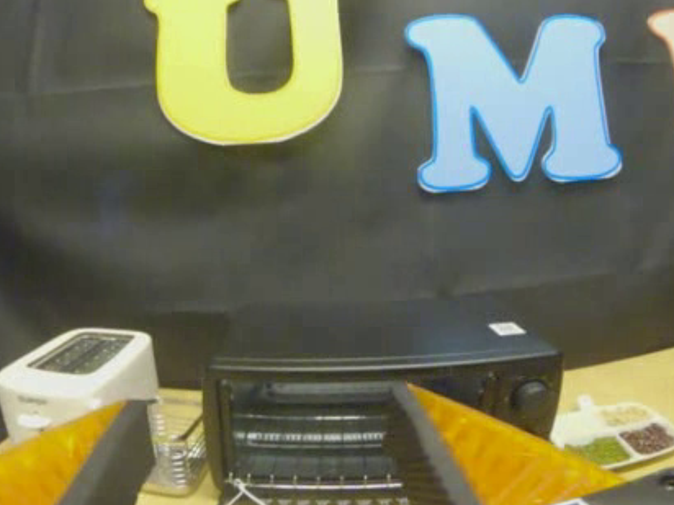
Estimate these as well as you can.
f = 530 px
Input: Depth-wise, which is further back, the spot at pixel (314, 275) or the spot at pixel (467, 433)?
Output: The spot at pixel (314, 275), I'd say.
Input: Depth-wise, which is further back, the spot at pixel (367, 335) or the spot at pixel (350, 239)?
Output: The spot at pixel (350, 239), I'd say.
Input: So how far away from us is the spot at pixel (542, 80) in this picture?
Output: 0.81 metres, roughly.
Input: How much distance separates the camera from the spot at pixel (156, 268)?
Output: Depth: 0.81 metres.
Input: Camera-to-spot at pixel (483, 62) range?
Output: The depth is 0.80 metres.
